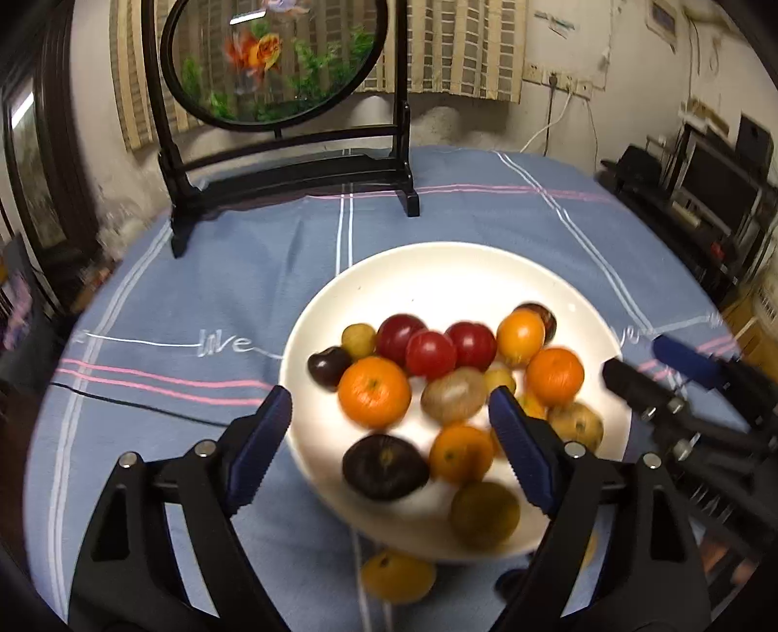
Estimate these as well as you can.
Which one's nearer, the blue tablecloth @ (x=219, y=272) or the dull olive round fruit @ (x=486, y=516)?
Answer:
Should be the dull olive round fruit.
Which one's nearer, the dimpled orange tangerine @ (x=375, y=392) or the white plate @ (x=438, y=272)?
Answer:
Should be the dimpled orange tangerine.
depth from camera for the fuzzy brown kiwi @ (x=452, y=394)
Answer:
Somewhere near 15.9 cm.
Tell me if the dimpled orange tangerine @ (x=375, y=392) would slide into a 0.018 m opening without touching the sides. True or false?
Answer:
false
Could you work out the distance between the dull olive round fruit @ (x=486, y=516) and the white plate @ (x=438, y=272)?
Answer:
They're about 20.6 cm apart.
